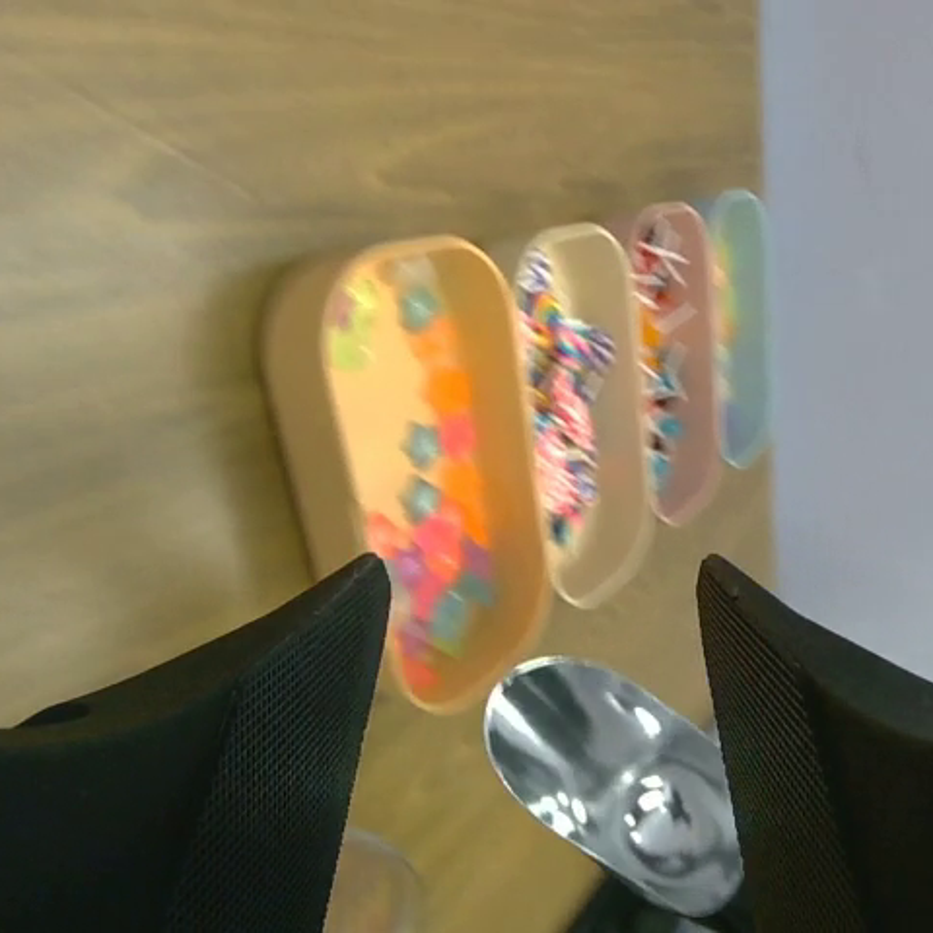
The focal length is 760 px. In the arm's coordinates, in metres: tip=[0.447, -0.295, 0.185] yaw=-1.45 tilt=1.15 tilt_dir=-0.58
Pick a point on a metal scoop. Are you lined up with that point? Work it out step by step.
Metal scoop: pixel (607, 766)
Spot straight below the gripper: (129, 506)
Error right in the picture ≈ 0.071 m
Error up in the picture ≈ -0.078 m
Picture right, in the arm's axes = (cos(yaw), sin(yaw)) = (cos(-1.45), sin(-1.45)) = (0.121, -0.993)
Picture up, in the arm's axes = (-sin(yaw), cos(yaw)) = (0.993, 0.121)
Move = error right · picture right + error up · picture up = 0.071 · (0.121, -0.993) + (-0.078) · (0.993, 0.121) = (-0.069, -0.080) m
Target = tip + move = (0.447, -0.295) + (-0.069, -0.080) = (0.378, -0.375) m
Length of the move = √((-0.069)² + (-0.080)²) = 0.106 m
Lined up (within 0.02 m)? 0.106 ≥ 0.02, so no
